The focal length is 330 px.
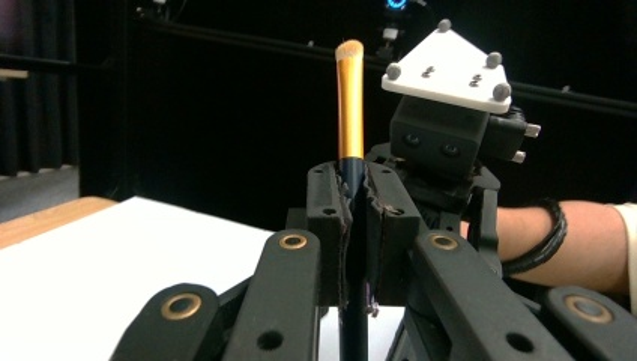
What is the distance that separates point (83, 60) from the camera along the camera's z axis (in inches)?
46.29

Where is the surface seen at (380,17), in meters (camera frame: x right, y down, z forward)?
(0.207, -0.545, 1.083)

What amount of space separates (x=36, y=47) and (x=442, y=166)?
2410 millimetres

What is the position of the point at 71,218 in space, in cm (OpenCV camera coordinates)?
(-39.2, 6.0, 51.3)

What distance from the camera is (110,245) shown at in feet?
1.424

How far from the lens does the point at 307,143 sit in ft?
3.909

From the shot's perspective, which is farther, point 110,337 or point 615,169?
point 615,169

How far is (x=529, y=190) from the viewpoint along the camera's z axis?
106.4cm

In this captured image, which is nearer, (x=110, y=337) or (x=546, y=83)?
(x=110, y=337)

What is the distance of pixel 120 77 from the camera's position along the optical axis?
124.1 cm

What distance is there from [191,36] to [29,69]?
0.509 metres

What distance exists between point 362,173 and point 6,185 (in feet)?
8.167

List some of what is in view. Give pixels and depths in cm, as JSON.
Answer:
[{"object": "brush", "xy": [349, 106], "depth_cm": 10.5}]

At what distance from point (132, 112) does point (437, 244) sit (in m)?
1.478

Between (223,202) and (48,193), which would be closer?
(223,202)

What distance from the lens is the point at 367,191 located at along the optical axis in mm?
95

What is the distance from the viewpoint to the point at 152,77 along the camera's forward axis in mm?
1304

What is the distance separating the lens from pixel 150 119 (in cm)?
134.8
